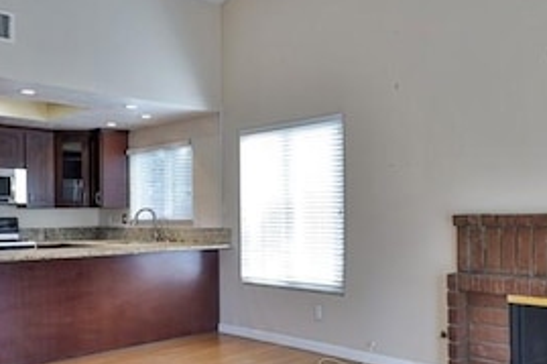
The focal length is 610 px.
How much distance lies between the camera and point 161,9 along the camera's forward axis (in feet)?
20.1

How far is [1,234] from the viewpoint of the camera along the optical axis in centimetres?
812

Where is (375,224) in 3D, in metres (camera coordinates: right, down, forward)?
(0.82, 0.34, 4.76)

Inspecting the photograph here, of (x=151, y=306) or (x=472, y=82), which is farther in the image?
(x=151, y=306)

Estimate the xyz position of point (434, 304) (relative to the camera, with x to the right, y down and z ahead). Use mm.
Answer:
(1184, 905, 4301)

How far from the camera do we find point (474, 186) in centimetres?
409

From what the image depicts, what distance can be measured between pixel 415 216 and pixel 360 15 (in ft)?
5.64

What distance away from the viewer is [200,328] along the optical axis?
21.2 feet

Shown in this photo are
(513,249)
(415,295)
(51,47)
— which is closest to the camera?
(513,249)

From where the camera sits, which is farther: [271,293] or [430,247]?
[271,293]

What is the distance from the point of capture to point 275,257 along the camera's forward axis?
5.87 m

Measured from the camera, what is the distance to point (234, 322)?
6351 mm

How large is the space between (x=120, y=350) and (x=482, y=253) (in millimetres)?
3559

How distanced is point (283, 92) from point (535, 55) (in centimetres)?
253

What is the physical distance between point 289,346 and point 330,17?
295cm

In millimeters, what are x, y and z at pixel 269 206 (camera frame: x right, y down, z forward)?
(-1, 242, 5935)

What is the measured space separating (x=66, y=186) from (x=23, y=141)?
2.24ft

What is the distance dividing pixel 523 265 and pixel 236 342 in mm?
3143

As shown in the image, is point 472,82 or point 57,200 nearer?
point 472,82

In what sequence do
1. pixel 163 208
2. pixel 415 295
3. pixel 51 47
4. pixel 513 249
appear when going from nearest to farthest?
pixel 513 249 < pixel 415 295 < pixel 51 47 < pixel 163 208

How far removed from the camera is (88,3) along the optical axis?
5.62m

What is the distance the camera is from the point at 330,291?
17.0ft

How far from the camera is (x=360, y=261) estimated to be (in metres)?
4.88
